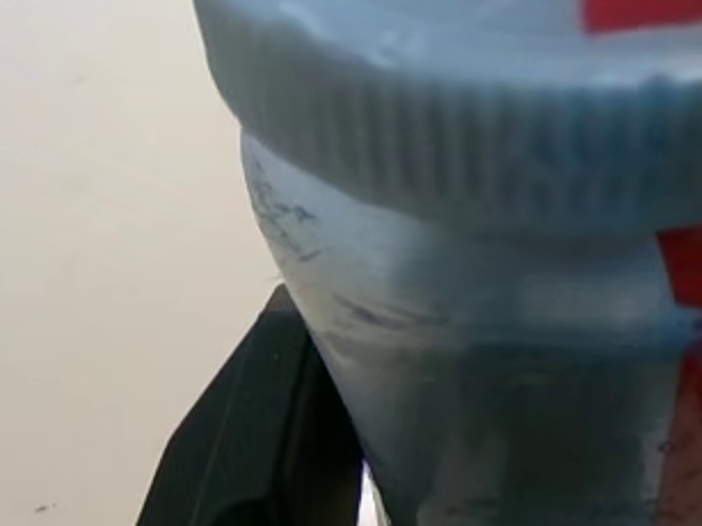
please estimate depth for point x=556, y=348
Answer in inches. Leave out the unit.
2.5
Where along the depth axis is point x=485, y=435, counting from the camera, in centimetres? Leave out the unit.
7.3
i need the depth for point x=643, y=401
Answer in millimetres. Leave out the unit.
66
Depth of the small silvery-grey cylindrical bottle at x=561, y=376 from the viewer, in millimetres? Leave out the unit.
64
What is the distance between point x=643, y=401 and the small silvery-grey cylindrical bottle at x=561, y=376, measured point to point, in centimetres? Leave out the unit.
0.7
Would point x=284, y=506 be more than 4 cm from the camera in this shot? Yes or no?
yes
